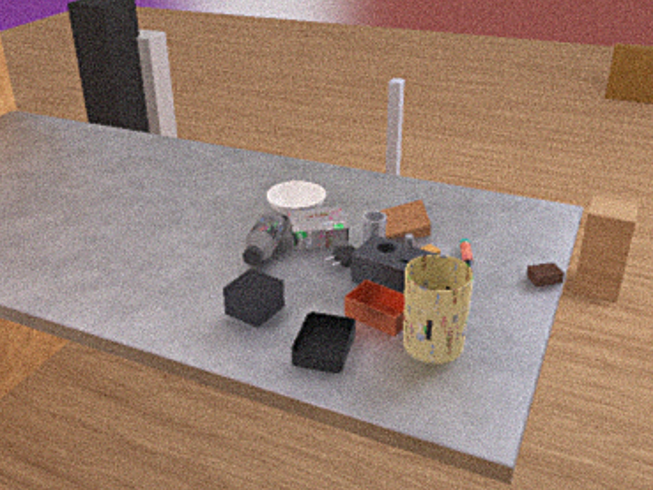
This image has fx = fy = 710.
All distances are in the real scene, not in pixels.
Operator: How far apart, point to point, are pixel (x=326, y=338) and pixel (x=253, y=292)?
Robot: 11.9 cm
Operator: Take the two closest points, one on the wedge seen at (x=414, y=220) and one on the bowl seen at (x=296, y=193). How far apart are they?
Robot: 9.4 cm
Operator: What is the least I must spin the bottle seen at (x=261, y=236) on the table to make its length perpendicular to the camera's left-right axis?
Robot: 14 degrees
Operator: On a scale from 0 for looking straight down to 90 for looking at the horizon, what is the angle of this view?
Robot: 59 degrees
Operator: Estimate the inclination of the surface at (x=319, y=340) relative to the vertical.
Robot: 90 degrees
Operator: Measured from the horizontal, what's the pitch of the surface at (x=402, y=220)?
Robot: 15 degrees
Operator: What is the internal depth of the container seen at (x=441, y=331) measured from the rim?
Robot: 10.8 cm
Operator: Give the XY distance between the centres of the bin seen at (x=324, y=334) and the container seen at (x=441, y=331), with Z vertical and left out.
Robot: 14.6 cm
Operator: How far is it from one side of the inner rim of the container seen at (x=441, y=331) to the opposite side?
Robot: 8.1 cm
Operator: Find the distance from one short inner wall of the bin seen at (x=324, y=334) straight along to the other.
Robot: 8.7 cm
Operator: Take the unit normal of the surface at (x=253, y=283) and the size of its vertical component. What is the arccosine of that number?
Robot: 0 degrees
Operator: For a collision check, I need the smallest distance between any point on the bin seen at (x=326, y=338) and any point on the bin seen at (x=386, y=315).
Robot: 2.4 cm
